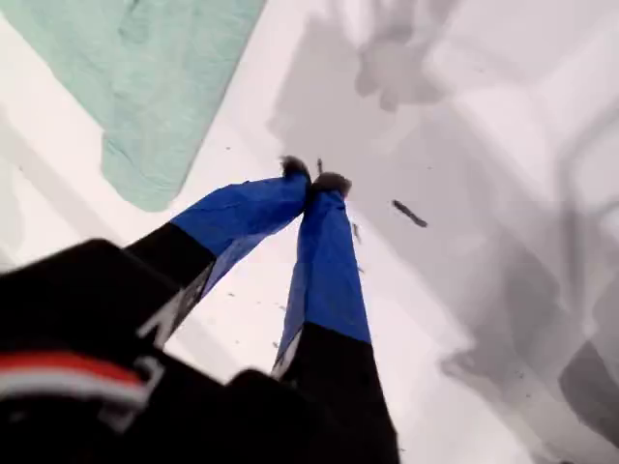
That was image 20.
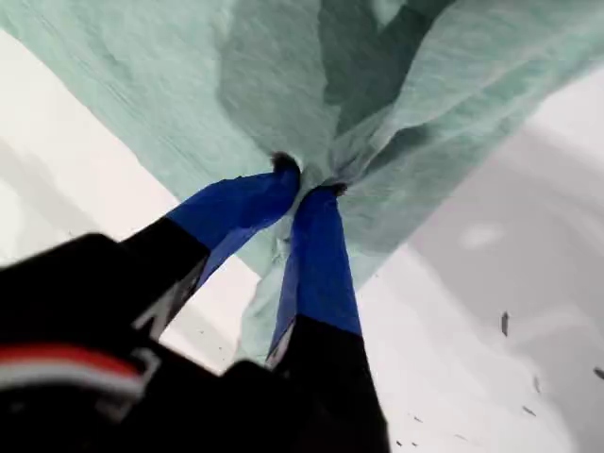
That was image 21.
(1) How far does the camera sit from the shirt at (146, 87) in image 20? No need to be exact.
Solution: 25 cm
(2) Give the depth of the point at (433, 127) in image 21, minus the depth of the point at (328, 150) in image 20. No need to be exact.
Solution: -5 cm
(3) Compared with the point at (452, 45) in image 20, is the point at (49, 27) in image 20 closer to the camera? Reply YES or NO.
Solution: NO
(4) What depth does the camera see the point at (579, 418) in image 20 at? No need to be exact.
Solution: 20 cm
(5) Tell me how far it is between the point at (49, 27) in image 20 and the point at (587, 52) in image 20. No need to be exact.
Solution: 29 cm
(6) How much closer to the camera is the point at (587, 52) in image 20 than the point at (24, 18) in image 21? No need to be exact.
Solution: 9 cm
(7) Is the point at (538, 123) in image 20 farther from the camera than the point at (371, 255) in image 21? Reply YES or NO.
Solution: NO
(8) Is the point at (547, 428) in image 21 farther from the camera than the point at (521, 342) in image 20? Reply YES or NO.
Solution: YES
